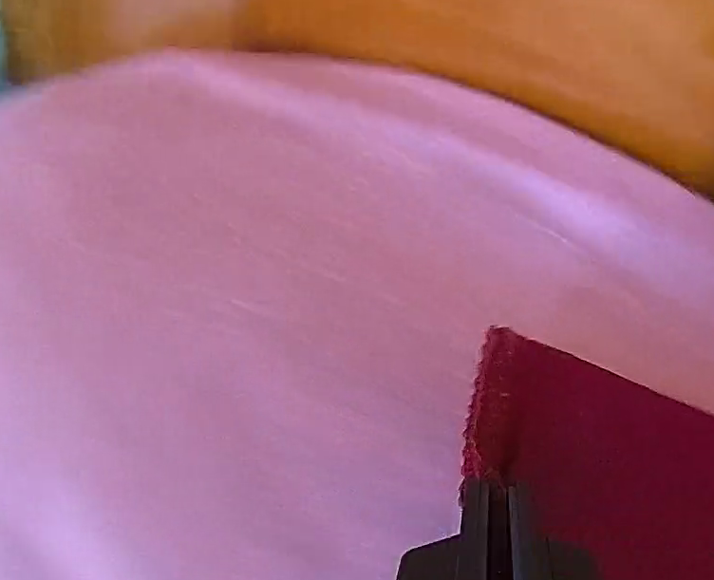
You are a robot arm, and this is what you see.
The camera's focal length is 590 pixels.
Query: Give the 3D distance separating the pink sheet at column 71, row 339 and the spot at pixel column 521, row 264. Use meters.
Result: 0.181 m
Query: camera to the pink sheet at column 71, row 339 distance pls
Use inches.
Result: 7.8 in
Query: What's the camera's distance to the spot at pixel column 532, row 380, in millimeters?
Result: 180 mm
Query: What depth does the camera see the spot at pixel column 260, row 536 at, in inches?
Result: 6.0 in
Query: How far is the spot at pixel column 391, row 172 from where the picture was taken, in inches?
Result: 11.0 in
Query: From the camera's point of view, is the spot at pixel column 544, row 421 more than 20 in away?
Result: no
